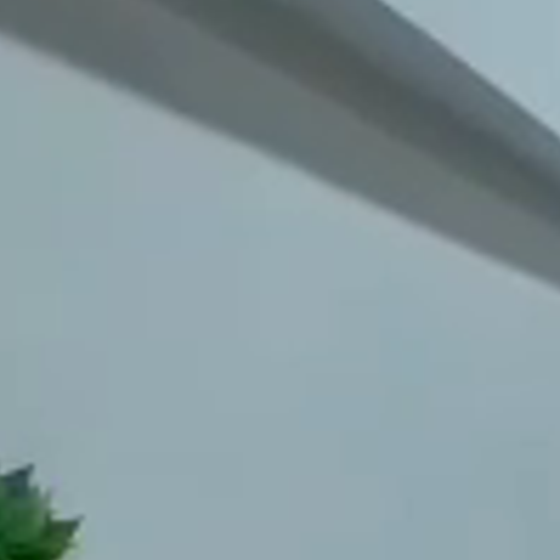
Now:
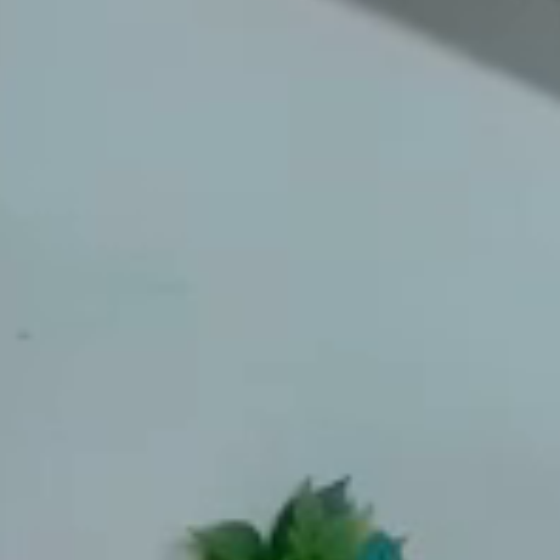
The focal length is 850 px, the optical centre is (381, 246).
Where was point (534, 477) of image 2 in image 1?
[209, 472]
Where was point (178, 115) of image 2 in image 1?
out of view
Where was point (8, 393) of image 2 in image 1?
out of view
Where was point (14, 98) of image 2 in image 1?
out of view
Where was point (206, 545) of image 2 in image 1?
out of view
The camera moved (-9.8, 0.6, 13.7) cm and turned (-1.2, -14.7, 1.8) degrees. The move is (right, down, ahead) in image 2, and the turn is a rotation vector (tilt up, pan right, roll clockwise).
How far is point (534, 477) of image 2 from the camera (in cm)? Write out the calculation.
Match in image 1: (209, 472)
Lens distortion: too large to triangulate
Estimated depth ~ 85.8 cm
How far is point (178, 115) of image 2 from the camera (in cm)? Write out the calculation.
Match in image 1: out of view, so can't triangulate
Estimated depth ~ 60.2 cm
